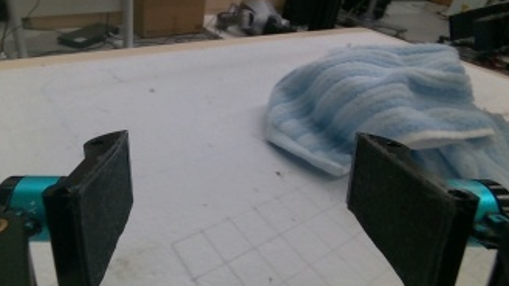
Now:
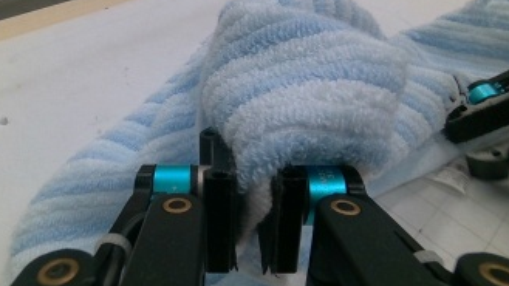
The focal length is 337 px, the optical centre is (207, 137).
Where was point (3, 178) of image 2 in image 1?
[158, 114]
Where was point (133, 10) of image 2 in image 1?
[219, 51]
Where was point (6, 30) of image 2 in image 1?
[140, 51]
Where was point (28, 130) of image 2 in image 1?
[167, 97]
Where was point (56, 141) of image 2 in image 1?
[184, 103]
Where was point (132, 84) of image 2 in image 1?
[225, 86]
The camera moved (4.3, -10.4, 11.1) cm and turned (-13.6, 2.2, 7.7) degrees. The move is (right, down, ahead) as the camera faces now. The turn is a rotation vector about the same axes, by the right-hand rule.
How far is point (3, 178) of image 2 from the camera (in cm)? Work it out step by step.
Match in image 1: (158, 114)
Lens distortion: small
With the camera's turn undone = (158, 114) rotated by (13.6, -2.2, -7.7) degrees = (134, 39)
Parallax in y = 39 - 178 = -139 px
Pixels from centre = 39 - 137 = -98 px
Depth = (focal length · move down - pixels from centre · move ahead) / parallax = (337 · (-10.4) - (-98) · 11.1) / (-139) = (-3504.8 - (-1087.8)) / (-139) = -2417 / (-139) = 17.4 cm
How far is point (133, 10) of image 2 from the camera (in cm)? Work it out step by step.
Match in image 1: (219, 51)
Lens distortion: small
With the camera's turn undone = (219, 51) rotated by (13.6, -2.2, -7.7) degrees = (188, -41)
Parallax in x = 188 - 133 = 55 px
Pixels from centre = 188 - 207 = -19 px
Depth = (focal length · move right - pixels from centre · move ahead) / parallax = (337 · 4.3 - (-19) · 11.1) / 55 = (1449.1 - (-210.9)) / 55 = 1660 / 55 = 30.2 cm
